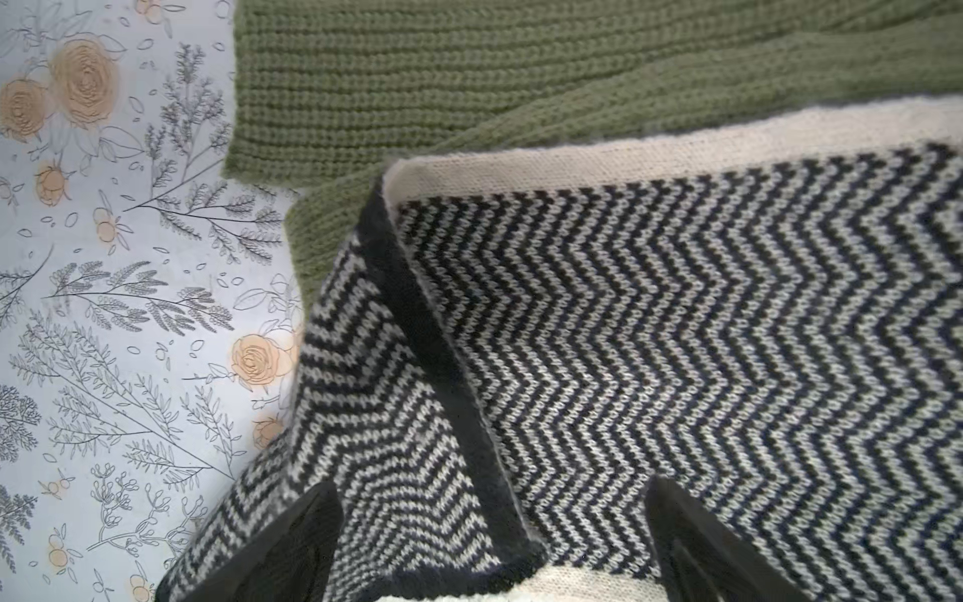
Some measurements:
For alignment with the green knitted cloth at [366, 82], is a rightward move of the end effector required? no
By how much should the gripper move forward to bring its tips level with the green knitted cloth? 11.4 cm
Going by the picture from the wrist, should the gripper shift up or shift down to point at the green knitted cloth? up
